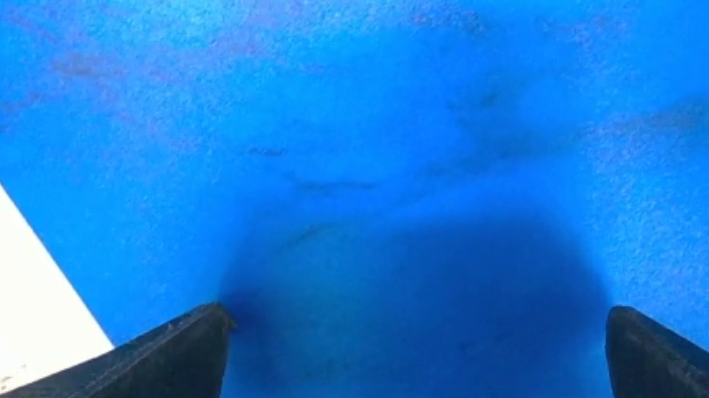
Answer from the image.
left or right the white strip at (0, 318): left
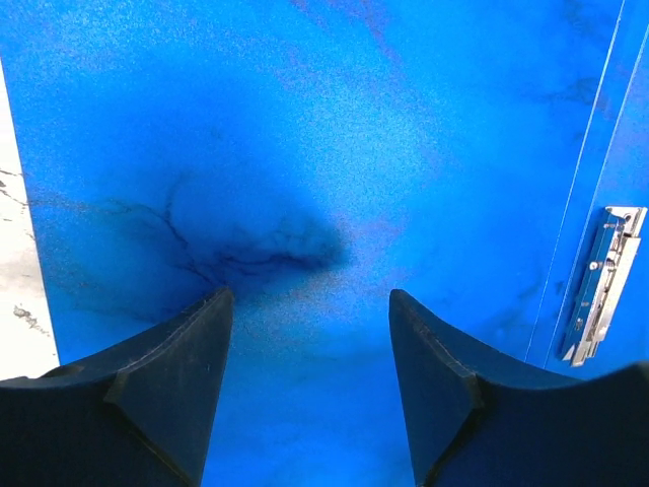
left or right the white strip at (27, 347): left
